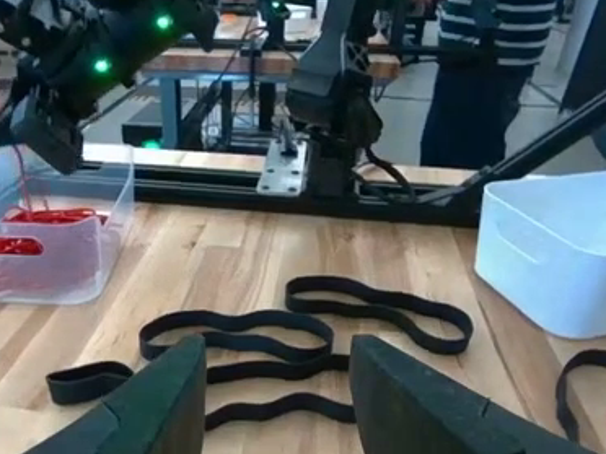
- Compared with the jaws, is the whitish shallow plastic basket seen at [600, 264] on the left or the right?
- Right.
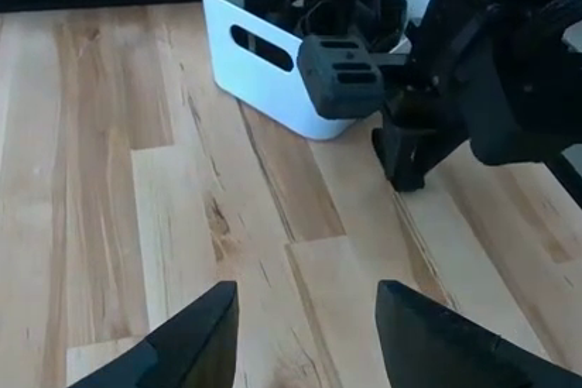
- Compared with the jaws, is the white basket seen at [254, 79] on the left or the right?
- Left.
